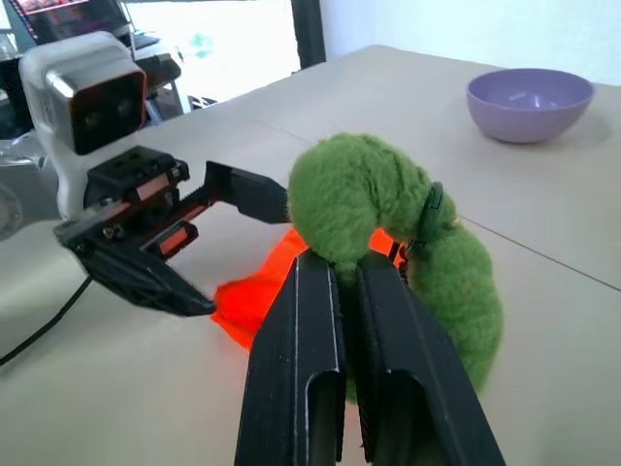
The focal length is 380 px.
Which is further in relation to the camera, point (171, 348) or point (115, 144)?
point (171, 348)

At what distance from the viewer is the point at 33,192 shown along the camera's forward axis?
0.232m

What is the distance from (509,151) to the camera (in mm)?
442

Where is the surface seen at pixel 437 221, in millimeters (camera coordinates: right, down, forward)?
(34, -3, 99)

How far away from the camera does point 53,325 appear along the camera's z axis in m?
0.327

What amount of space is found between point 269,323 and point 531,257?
31.1 cm

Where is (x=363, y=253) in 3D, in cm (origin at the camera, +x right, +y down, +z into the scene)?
(1.4, 0.5, 9.0)

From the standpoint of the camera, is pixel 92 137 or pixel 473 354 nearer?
pixel 473 354

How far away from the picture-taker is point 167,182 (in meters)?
0.220

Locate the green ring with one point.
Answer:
(432,210)

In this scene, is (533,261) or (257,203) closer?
(257,203)

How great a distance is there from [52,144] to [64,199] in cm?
3.3

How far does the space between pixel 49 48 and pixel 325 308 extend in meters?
0.189

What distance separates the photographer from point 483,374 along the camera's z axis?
100 mm

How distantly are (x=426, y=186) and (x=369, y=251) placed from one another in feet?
0.077

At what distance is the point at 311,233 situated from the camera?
0.089m

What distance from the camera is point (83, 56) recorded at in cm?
17.8

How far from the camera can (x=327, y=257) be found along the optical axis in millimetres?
88
